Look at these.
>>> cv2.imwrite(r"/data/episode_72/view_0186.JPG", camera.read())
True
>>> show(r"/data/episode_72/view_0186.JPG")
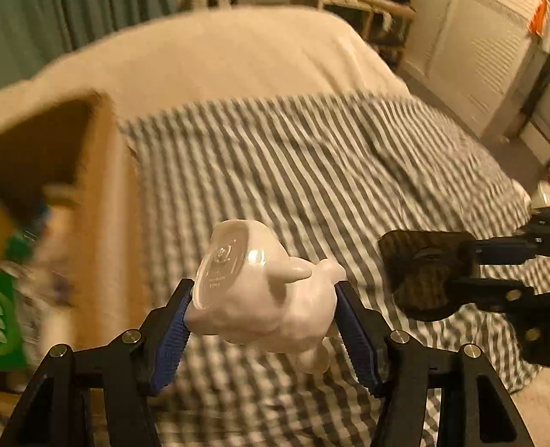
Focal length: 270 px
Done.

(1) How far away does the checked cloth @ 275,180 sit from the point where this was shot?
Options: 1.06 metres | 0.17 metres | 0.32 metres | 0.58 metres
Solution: 0.32 metres
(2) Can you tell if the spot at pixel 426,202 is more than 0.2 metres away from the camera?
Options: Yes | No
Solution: Yes
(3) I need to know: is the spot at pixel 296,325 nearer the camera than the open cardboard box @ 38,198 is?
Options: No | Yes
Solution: Yes
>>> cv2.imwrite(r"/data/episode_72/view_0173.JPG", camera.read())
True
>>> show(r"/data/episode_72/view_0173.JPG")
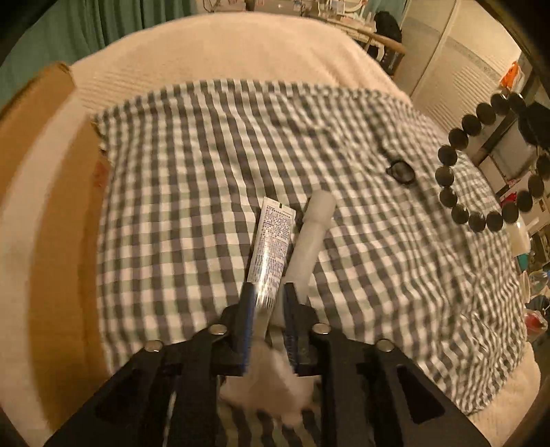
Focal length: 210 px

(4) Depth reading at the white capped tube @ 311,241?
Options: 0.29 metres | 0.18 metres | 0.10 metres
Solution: 0.18 metres
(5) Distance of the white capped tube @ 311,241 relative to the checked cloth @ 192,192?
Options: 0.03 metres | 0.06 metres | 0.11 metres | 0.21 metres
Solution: 0.11 metres
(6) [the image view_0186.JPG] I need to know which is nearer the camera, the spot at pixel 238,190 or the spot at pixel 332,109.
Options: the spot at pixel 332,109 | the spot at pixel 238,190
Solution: the spot at pixel 238,190
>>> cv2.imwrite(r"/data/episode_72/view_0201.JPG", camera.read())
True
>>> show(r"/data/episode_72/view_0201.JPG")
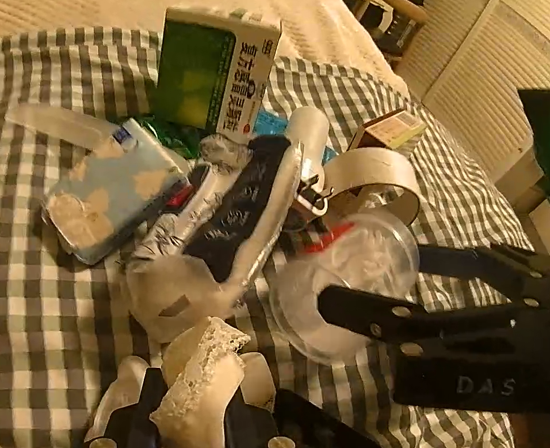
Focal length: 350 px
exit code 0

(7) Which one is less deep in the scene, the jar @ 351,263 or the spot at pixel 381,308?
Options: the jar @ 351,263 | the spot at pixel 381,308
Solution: the spot at pixel 381,308
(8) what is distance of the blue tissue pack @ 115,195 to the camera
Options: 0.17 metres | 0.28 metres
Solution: 0.17 metres
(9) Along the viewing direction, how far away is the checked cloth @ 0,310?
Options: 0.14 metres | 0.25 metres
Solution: 0.14 metres
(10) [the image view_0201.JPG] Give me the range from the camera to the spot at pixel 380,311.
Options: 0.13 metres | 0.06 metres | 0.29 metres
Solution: 0.13 metres
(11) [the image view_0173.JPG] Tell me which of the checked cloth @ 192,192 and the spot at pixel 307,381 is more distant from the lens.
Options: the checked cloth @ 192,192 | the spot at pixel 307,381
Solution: the checked cloth @ 192,192
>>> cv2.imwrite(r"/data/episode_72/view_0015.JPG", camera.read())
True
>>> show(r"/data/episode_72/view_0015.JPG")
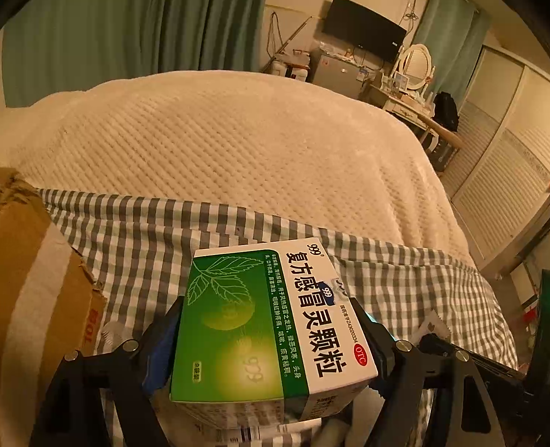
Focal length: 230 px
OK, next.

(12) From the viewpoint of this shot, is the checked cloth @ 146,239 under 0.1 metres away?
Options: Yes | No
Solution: No
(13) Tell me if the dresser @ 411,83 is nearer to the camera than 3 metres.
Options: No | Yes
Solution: Yes
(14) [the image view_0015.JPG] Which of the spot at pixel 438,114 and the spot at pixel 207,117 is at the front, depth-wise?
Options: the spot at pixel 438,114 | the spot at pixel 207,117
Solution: the spot at pixel 207,117
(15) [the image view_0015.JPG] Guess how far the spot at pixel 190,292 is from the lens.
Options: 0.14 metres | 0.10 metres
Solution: 0.10 metres
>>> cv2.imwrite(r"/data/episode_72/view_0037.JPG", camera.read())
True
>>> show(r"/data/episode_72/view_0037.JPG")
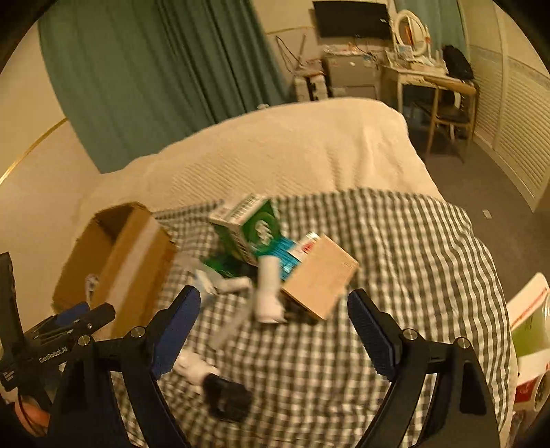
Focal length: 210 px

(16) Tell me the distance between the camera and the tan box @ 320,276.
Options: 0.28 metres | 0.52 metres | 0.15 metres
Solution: 0.28 metres
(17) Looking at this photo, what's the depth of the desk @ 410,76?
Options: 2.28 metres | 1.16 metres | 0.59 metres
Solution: 1.16 metres
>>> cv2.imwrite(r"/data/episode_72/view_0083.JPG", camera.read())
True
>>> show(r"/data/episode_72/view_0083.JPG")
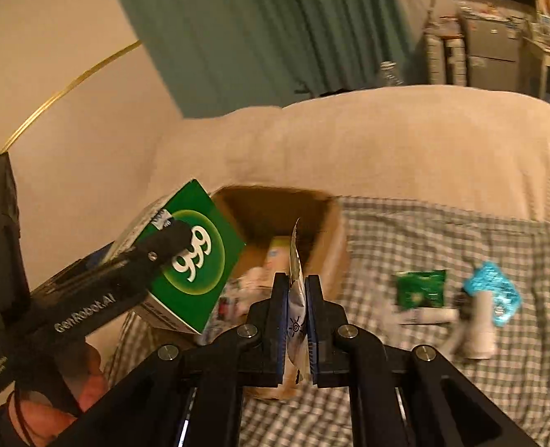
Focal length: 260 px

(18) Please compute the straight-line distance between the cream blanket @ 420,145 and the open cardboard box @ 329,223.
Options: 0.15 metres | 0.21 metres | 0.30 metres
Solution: 0.30 metres
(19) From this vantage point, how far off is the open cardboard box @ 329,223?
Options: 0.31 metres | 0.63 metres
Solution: 0.31 metres
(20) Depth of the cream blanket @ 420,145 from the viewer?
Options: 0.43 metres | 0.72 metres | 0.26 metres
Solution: 0.43 metres
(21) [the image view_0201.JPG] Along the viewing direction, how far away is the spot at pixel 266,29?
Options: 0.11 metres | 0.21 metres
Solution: 0.21 metres
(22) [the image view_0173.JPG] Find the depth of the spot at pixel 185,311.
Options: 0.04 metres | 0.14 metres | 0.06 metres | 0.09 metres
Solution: 0.14 metres
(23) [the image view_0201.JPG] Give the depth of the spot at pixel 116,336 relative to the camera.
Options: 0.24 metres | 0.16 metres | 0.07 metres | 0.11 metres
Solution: 0.16 metres
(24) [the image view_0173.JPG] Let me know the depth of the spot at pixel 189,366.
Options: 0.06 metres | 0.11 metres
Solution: 0.06 metres
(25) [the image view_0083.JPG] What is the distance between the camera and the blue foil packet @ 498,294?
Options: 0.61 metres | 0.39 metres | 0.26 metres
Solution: 0.26 metres
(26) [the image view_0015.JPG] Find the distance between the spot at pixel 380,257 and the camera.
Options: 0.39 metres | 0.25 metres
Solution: 0.25 metres
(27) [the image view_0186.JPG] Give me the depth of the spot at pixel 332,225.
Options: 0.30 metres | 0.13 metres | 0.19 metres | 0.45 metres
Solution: 0.30 metres
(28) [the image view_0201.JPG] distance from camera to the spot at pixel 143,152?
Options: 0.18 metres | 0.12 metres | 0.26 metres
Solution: 0.18 metres
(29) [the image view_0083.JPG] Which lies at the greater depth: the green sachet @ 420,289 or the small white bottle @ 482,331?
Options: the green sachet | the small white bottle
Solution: the green sachet
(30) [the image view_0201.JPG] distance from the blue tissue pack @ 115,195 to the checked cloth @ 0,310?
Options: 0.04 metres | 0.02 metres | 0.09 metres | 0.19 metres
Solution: 0.09 metres
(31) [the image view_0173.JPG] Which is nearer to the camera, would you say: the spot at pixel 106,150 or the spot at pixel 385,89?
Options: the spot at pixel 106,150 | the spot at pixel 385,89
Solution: the spot at pixel 106,150
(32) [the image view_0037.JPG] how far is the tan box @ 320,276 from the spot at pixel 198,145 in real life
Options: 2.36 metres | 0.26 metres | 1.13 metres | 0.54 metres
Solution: 0.54 metres
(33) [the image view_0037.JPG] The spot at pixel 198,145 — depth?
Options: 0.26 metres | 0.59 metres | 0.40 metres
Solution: 0.59 metres
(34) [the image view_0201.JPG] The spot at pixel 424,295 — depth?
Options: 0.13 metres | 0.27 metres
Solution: 0.27 metres
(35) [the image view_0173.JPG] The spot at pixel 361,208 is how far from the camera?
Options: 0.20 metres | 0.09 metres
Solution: 0.20 metres
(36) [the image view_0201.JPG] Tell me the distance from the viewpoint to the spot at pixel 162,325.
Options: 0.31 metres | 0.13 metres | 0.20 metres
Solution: 0.13 metres
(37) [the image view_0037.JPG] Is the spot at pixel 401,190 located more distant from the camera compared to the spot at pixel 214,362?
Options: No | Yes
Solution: Yes
